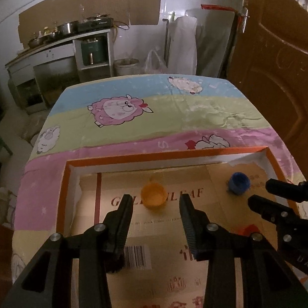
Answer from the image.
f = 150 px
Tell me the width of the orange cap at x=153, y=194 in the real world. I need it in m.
approx. 0.031 m
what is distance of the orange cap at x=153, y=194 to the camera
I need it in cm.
approx. 17.2 cm
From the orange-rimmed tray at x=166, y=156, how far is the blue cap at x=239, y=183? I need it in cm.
approx. 10.4 cm
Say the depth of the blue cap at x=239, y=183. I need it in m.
approx. 0.181 m
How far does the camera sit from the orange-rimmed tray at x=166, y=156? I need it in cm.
approx. 18.6 cm
